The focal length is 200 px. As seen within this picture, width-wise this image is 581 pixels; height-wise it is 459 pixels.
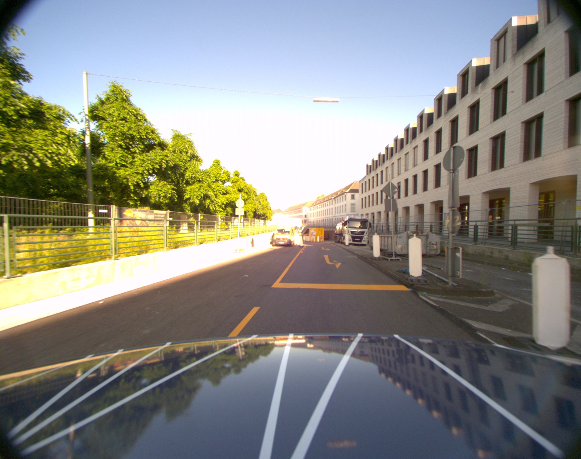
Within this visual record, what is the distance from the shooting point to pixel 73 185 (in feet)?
44.1

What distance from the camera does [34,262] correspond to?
5208mm

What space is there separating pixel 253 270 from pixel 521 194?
17469 mm

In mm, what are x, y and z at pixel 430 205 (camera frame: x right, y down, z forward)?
(15976, -2984, 23489)

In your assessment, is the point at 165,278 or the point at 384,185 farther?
the point at 384,185

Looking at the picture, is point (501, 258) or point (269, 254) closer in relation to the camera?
point (501, 258)

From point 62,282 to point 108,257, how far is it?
3.95 feet

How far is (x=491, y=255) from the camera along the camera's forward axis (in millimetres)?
9196

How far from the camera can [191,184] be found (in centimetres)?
2205

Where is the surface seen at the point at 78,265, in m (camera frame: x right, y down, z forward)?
(-5.27, 0.84, 5.06)

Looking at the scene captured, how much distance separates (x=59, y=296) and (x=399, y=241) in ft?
44.3

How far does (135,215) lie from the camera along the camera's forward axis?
10524 mm

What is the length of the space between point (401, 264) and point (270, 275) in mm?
5881

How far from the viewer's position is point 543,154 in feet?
38.9

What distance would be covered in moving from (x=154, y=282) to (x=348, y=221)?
2015cm

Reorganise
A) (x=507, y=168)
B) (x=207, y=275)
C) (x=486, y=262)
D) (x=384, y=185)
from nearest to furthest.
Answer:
(x=207, y=275), (x=486, y=262), (x=507, y=168), (x=384, y=185)

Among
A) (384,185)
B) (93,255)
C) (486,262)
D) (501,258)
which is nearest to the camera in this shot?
(93,255)

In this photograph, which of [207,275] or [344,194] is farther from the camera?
[344,194]

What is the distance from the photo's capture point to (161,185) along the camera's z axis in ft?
47.0

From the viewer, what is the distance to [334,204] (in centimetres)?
7960

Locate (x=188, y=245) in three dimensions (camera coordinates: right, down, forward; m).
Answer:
(-5.46, 0.74, 10.82)

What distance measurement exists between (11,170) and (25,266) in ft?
27.6

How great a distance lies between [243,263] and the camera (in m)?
10.8
